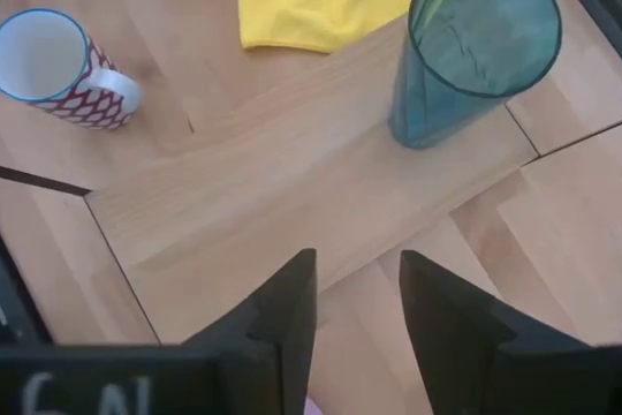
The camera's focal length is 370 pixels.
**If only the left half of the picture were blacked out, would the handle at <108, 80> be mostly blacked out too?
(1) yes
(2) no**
(1) yes

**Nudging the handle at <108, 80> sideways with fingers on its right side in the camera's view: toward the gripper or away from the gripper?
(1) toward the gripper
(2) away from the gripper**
(2) away from the gripper

